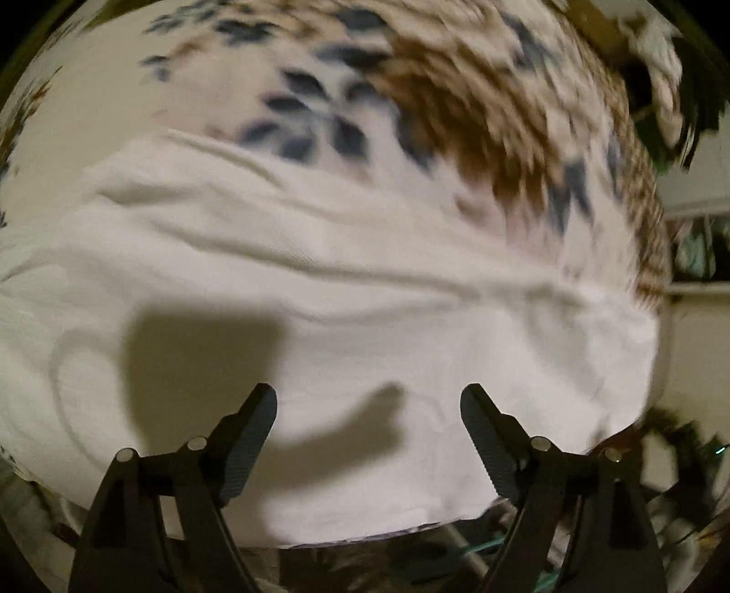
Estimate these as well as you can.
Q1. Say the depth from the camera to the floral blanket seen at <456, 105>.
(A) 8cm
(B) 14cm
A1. (B)

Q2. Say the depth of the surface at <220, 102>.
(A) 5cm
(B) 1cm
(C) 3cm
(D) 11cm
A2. (D)

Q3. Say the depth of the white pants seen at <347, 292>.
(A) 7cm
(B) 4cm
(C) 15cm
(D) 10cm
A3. (C)

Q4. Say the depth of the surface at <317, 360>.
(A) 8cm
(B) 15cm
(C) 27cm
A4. (B)

